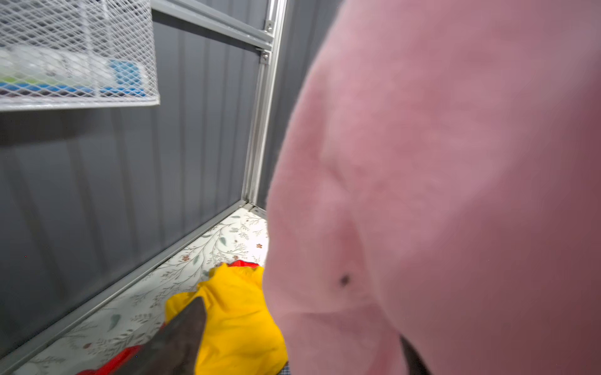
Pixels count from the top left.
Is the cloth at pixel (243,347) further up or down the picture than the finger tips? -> down
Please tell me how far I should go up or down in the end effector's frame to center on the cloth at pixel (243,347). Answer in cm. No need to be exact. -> 18 cm down
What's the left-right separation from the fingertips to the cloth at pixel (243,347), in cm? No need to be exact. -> 7 cm to the left
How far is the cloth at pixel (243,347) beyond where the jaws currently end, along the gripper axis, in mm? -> 82 mm
